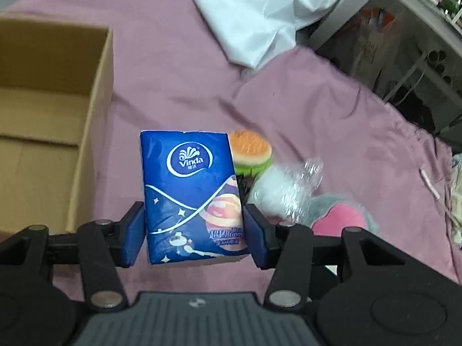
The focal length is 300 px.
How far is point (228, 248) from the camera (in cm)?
12.9
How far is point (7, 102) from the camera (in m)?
0.273
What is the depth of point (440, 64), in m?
0.681
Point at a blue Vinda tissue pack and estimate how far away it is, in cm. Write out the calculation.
Position in the image: (191, 188)
Edges: (145, 197), (237, 190)
Size in pixels = √((237 - 145)² + (197 - 190)²) = 92 px
Actual size ≈ 4.4 cm
Distance = focal length × actual size / size in pixels = 300 × 4.4 / 92 = 14.3 cm
